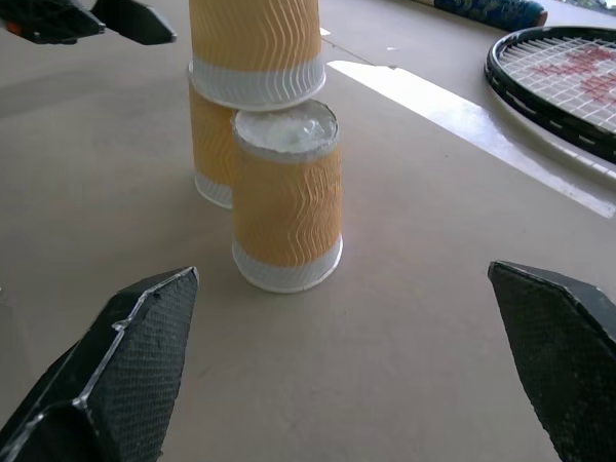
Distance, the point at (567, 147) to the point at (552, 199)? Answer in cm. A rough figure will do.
8
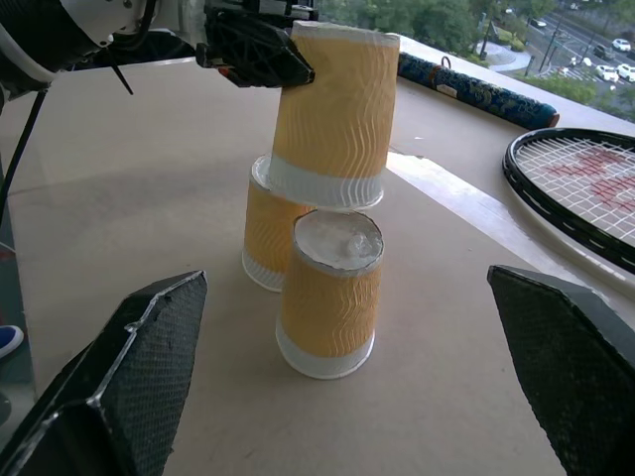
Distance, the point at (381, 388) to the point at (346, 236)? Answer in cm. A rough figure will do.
10
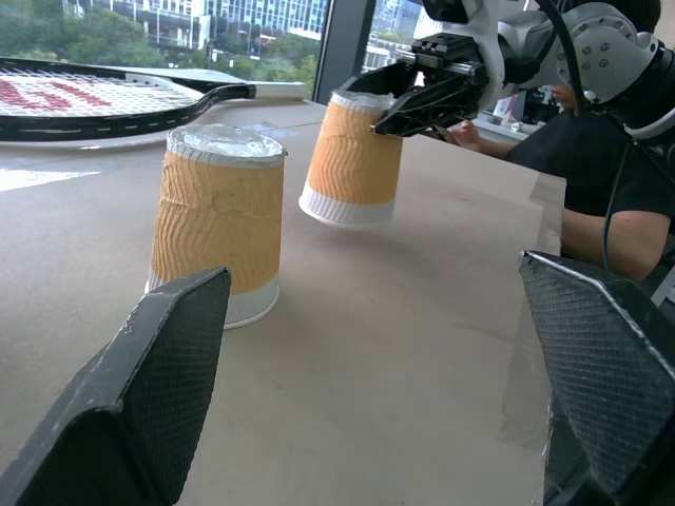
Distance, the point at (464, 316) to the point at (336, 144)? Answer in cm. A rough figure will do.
15
